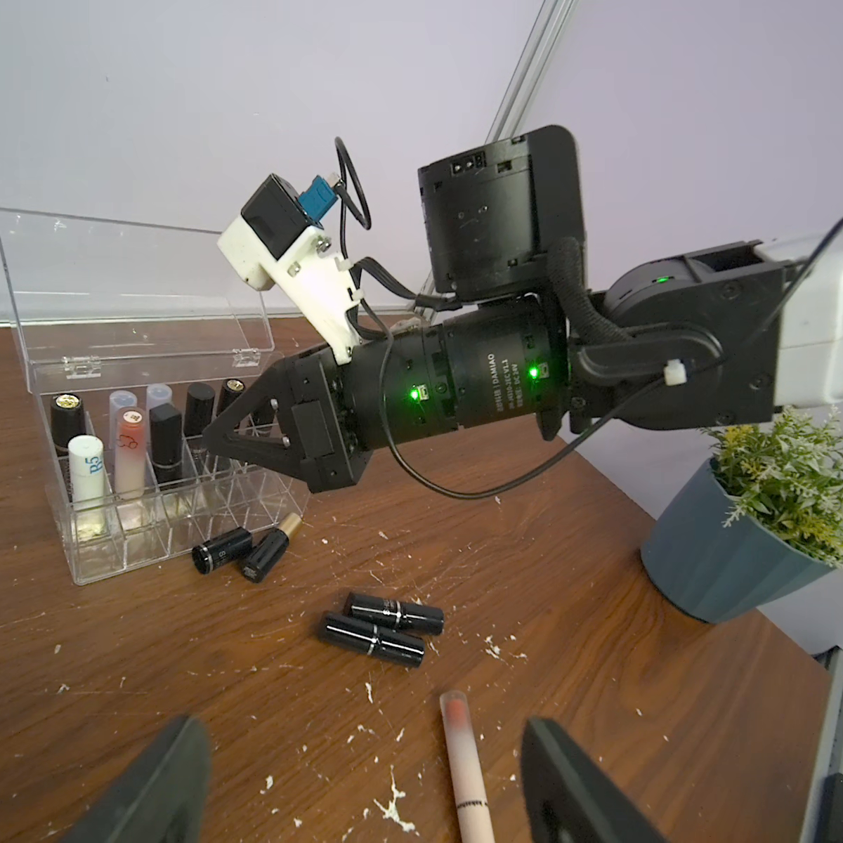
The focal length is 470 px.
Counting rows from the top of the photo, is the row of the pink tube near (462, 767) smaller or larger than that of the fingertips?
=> larger
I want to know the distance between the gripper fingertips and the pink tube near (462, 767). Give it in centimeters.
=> 24.6 cm
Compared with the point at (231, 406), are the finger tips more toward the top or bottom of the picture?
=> bottom
